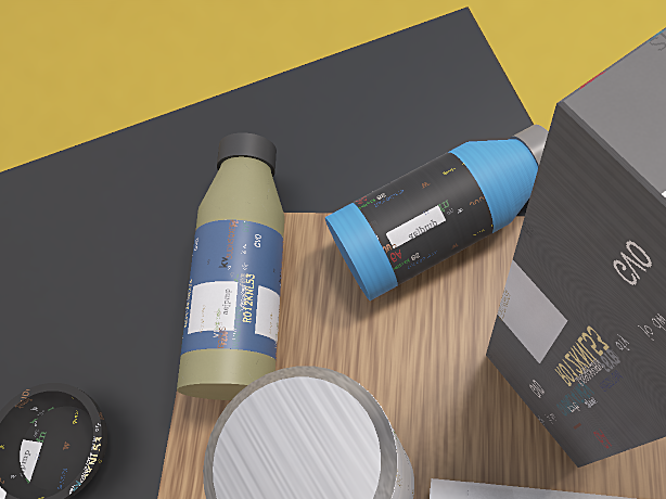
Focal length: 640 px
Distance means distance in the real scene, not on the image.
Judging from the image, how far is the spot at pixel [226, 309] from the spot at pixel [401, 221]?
0.088 meters
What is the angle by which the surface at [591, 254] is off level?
90°
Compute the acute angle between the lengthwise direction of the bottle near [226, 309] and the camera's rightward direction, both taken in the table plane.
88°
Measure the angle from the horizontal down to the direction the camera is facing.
65°
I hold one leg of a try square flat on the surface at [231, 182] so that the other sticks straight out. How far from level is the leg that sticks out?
71°
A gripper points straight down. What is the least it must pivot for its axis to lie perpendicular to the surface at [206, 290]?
18°
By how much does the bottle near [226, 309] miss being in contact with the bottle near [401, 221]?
0.022 meters
